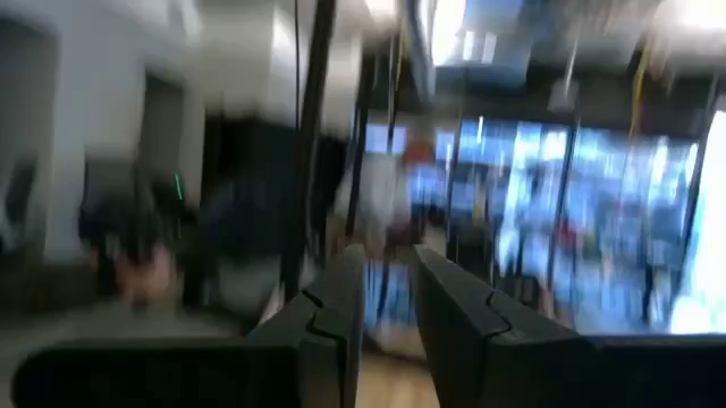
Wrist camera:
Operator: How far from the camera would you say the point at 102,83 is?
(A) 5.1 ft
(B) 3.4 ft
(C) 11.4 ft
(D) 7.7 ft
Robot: (A) 5.1 ft
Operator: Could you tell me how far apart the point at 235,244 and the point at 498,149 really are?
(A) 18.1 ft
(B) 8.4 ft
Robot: (B) 8.4 ft
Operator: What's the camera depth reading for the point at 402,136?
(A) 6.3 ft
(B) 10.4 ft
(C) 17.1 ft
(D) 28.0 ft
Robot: (B) 10.4 ft
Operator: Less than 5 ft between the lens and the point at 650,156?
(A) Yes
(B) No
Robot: (B) No
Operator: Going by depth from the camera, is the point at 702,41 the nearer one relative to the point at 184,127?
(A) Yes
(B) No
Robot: (B) No
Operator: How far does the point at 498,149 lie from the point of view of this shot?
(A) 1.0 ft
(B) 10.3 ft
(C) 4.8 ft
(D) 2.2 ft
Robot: (B) 10.3 ft
